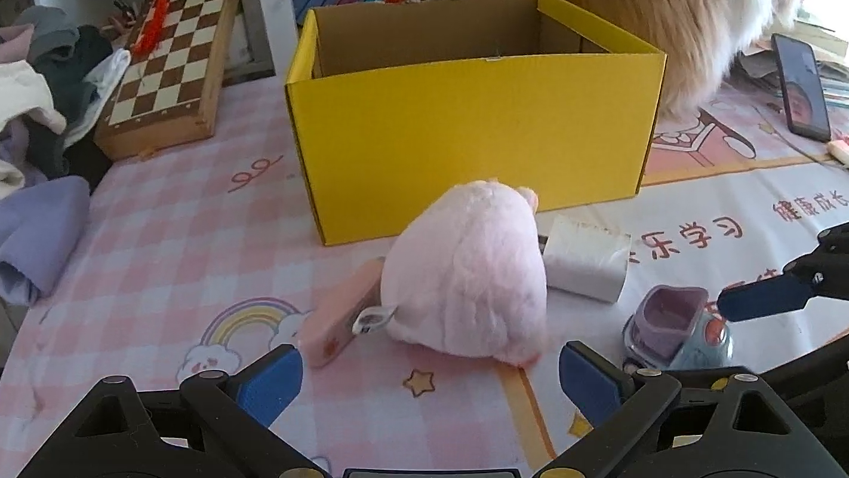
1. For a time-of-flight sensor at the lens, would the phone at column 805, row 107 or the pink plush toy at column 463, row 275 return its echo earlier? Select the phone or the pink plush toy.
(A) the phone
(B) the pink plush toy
B
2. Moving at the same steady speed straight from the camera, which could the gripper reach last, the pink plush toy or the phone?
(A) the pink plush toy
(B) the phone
B
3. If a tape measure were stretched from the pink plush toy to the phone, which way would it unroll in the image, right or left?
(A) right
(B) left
A
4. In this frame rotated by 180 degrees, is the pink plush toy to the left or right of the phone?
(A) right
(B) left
A
